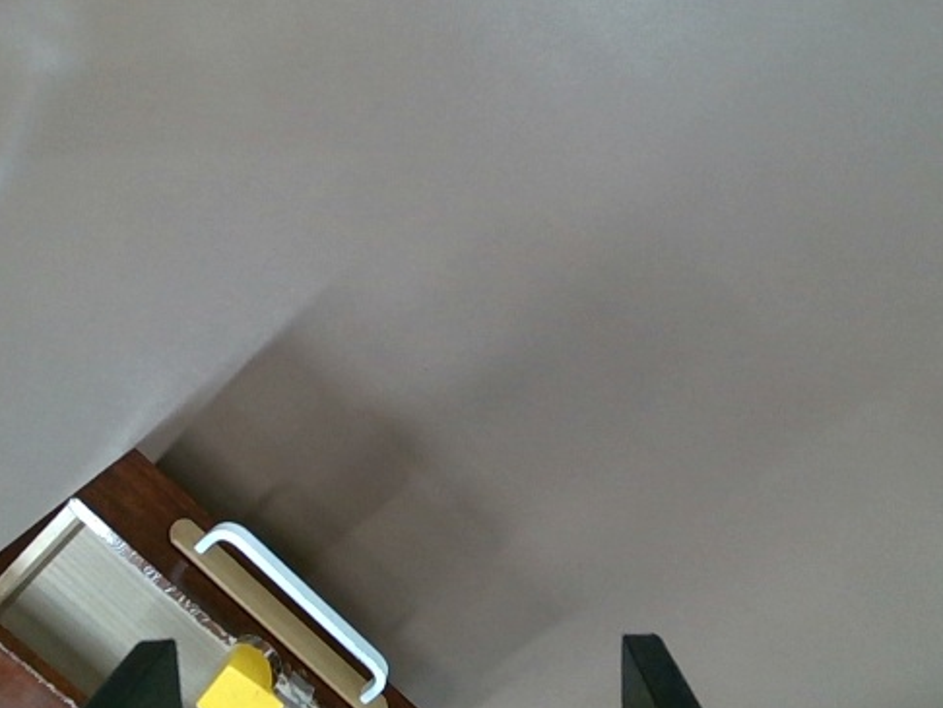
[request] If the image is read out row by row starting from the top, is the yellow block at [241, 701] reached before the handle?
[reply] no
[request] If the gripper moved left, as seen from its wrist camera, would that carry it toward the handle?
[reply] yes
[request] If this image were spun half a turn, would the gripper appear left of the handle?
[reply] yes
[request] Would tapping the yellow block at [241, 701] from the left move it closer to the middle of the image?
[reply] yes
